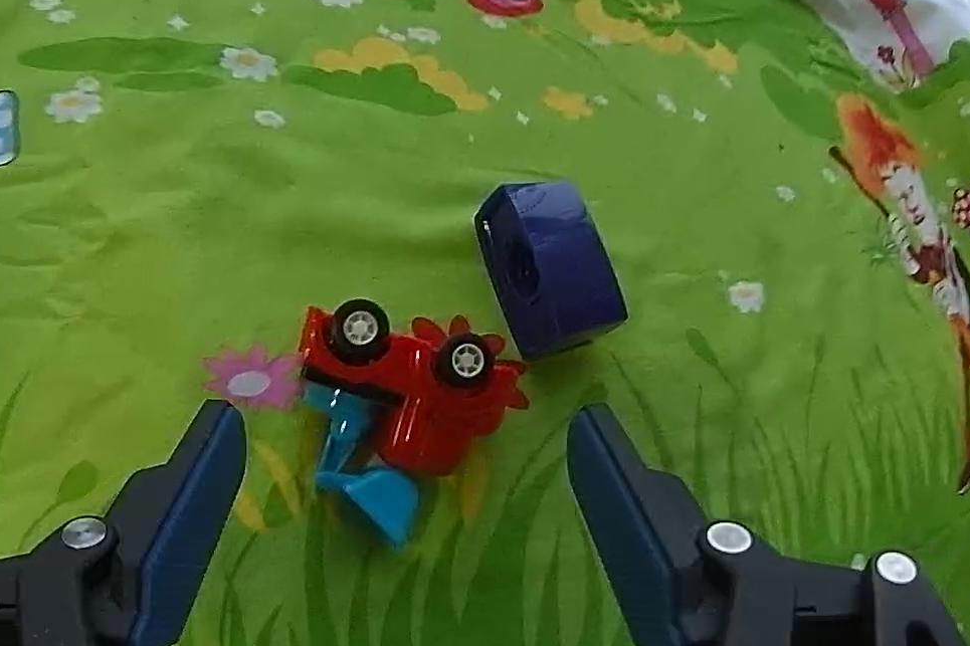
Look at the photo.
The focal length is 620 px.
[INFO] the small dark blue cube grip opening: 36 millimeters
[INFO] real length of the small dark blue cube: 50 millimeters
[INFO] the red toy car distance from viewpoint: 140 millimeters
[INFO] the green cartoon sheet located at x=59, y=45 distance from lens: 194 millimeters
